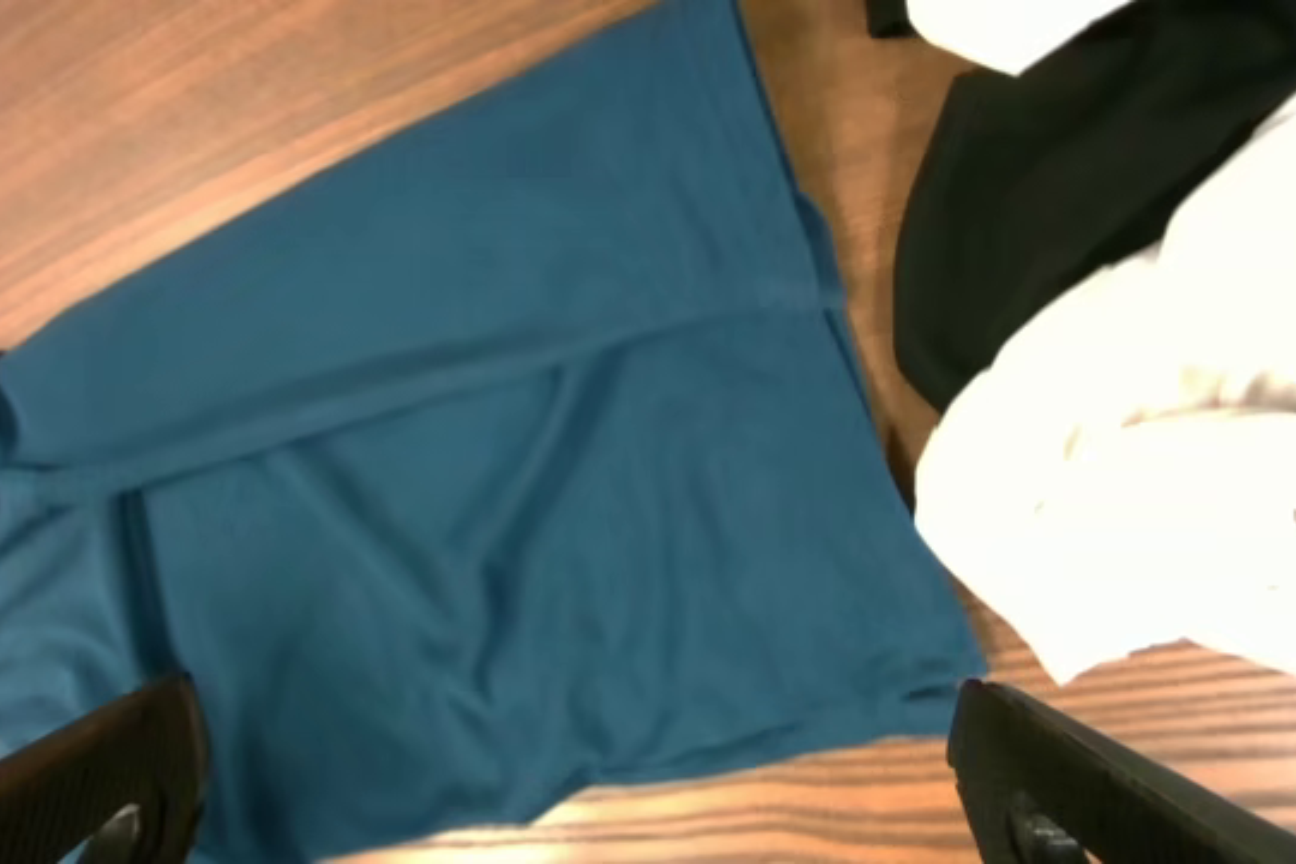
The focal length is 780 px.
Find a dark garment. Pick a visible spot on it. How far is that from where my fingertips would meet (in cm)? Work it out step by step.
Where the fingertips would meet: at (593, 715), depth: about 9.5 cm
Dark garment: at (1074, 147), depth: about 26.3 cm
Forward = object depth - fingertip depth = 26.3 - 9.5 = 16.8 cm
Right of the fingertips: about 16.4 cm
Down from the fingertips: about -13.1 cm
Distance = sqrt(forward^2 + right^2 + down^2) = sqrt(16.8^2 + 16.4^2 + (-13.1)^2) = 26.9 cm
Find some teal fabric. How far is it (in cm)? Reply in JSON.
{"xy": [428, 469], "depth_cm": 40.8}
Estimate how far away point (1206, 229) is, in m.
0.252
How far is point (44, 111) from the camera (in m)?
0.466
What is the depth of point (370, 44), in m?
0.390
